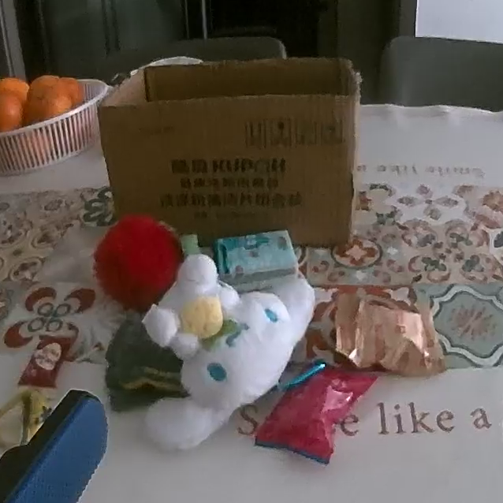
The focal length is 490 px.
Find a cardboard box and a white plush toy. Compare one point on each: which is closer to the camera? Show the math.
Cardboard box: at (224, 148), depth ≈ 41.1 cm
White plush toy: at (232, 344), depth ≈ 28.5 cm
Compare the depths: 28.5 < 41.1
Answer: white plush toy
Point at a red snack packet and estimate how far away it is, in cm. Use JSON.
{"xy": [303, 422], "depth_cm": 29.1}
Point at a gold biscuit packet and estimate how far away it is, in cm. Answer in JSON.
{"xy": [381, 333], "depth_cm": 34.0}
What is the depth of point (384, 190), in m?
0.572
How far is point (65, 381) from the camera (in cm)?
33.7
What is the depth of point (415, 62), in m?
0.849
